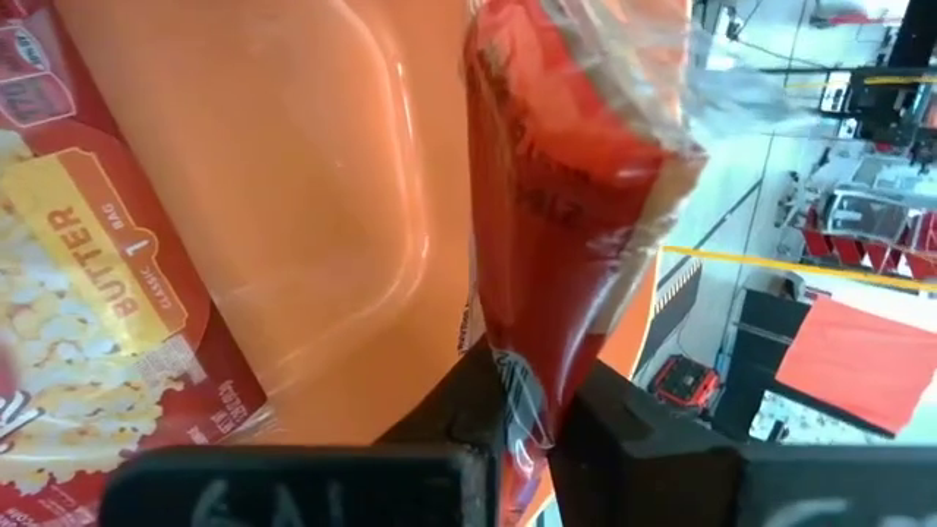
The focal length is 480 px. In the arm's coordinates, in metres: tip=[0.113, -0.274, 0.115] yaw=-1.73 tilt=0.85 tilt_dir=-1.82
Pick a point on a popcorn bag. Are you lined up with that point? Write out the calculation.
Popcorn bag: at (128, 379)
Spot straight below the gripper: (270, 232)
Gap right in the picture ≈ -0.057 m
Gap up in the picture ≈ -0.029 m
Picture right, in the arm's axes = (cos(yaw), sin(yaw)) = (cos(-1.73), sin(-1.73)) = (-0.159, -0.987)
Picture up, in the arm's axes = (-sin(yaw), cos(yaw)) = (0.987, -0.159)
Move = gap right × picture right + gap up × picture up = -0.057 × (-0.159, -0.987) + (-0.029) × (0.987, -0.159) = (-0.020, 0.061) m
Goal = tip + move = (0.113, -0.274) + (-0.020, 0.061) = (0.093, -0.213) m
Distance to move = √((-0.020)² + 0.061²) = 0.064 m
Lined up (within 0.02 m)? 0.064 ≥ 0.02, so no
